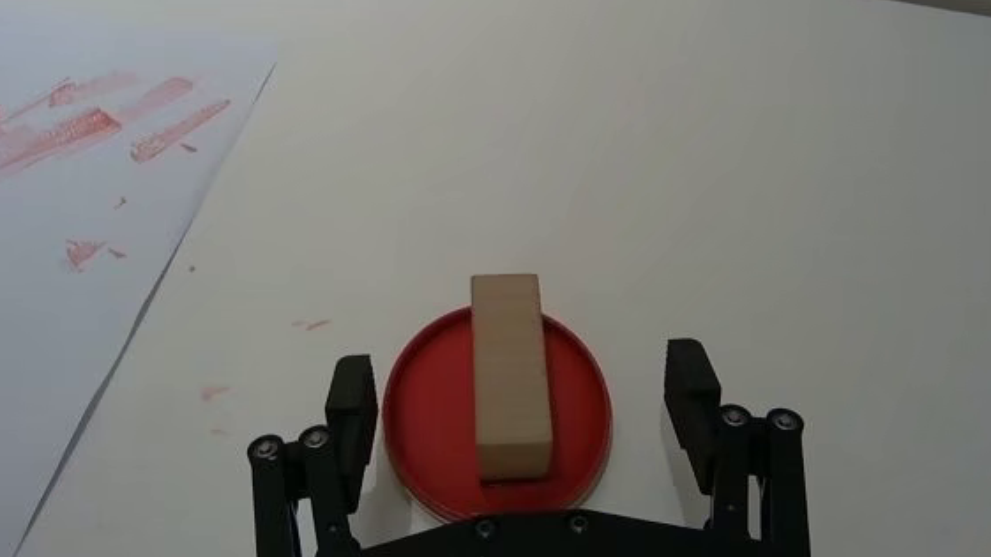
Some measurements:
object width the stamp (meters) = 0.017
the stamp span (meters) = 0.052
lens-to-table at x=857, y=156 distance (meters) = 0.262
the stamp distance from viewpoint (meters) = 0.175
range the table at x=857, y=156 to the stamp at x=507, y=350 (meters) = 0.167
